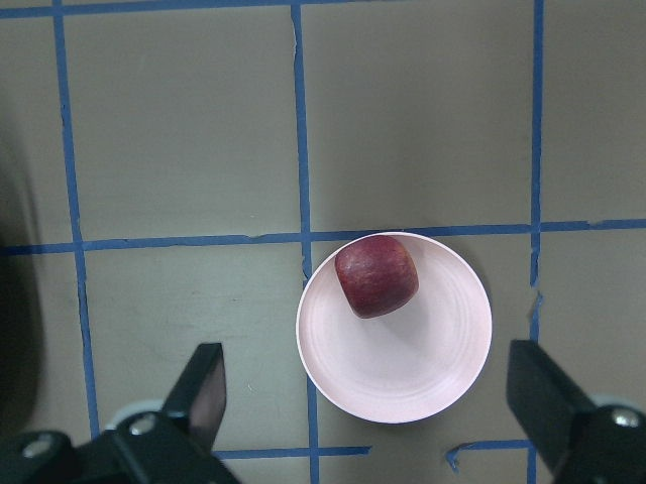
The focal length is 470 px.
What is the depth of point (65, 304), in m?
0.502
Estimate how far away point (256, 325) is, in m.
0.505
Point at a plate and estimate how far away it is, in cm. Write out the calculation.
Location: (396, 367)
Opposite edges: (302, 363), (485, 294)
Span in pixels = sqrt((485 - 302)^2 + (363 - 294)^2) = 196 px
Real span ≈ 19.8 cm
Depth = focal length * real span / span in pixels = 470 * 19.8 / 196 = 47.5 cm
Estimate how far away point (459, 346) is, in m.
0.494
